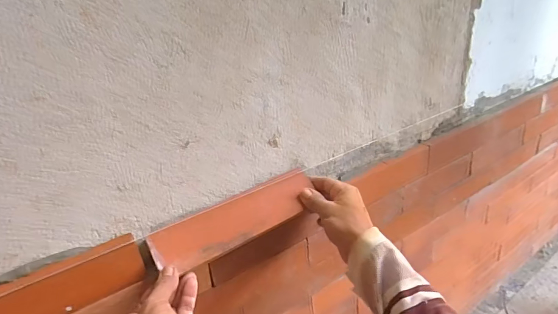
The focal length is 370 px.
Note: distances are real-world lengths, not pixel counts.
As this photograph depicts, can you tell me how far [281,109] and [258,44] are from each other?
95 mm

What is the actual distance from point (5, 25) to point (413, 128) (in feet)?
2.04

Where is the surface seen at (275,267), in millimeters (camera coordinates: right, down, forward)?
(-6, 169, 571)

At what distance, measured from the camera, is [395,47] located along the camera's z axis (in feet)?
2.00

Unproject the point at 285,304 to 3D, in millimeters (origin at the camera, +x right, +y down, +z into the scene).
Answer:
(11, 244, 615)

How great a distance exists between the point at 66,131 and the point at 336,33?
369mm

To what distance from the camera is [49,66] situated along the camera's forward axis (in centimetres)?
35.0

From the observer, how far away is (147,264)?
1.486ft

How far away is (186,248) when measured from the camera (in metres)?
0.46

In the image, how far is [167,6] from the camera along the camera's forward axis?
1.292ft

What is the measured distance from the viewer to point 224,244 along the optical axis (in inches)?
18.47

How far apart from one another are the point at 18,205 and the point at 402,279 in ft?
1.33

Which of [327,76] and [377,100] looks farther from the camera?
[377,100]

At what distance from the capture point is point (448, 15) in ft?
2.19

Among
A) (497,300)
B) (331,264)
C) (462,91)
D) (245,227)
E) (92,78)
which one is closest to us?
(92,78)

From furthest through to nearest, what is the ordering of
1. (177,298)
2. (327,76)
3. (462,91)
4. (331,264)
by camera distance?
(462,91) > (331,264) > (327,76) > (177,298)

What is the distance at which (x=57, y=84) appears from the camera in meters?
0.36

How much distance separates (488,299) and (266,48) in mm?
1103

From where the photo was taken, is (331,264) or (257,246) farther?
(331,264)

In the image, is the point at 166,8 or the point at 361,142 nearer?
the point at 166,8

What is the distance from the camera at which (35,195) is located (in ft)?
1.24

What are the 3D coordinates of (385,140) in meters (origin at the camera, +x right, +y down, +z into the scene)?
(0.190, -0.030, 0.664)

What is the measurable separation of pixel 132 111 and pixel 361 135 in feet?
1.22
